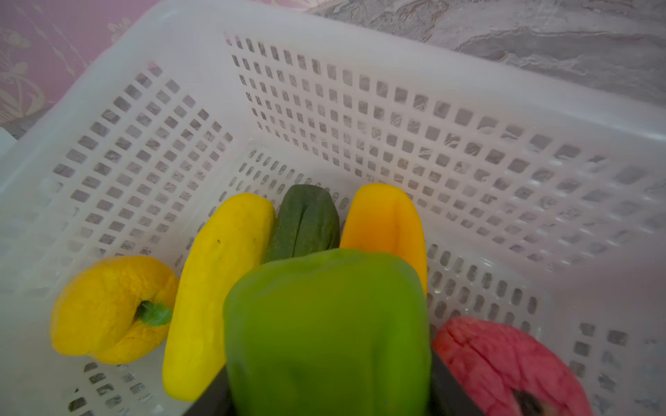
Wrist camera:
**Camera distance of the green pepper at (x=326, y=331) (mm)?**
About 61 millimeters.

**Camera distance of the spot at (x=608, y=89) (mm)?**
About 193 millimeters.

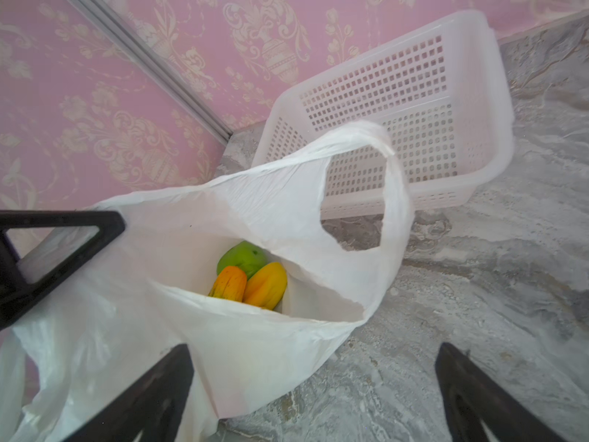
**Camera distance of the fruit at (x=253, y=283) (mm)?**
About 333 millimeters.

**Camera distance of the spot at (x=321, y=404) (mm)?**
About 309 millimeters.

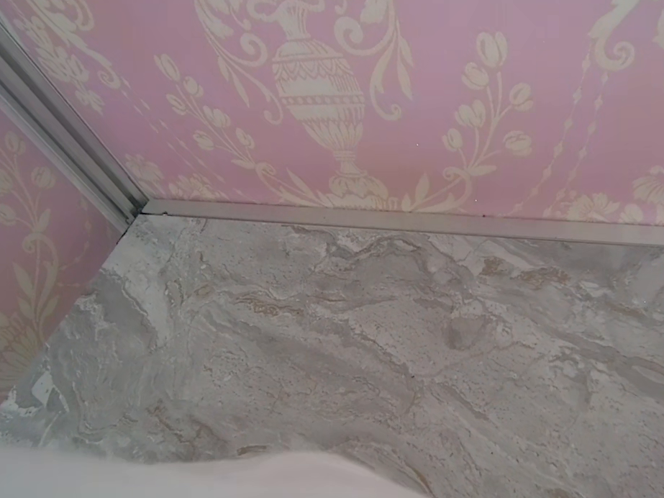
**Camera distance of the spot at (x=310, y=367) (mm)?**
About 395 millimeters.

**Camera distance of the spot at (x=386, y=433) (mm)?**
About 332 millimeters.

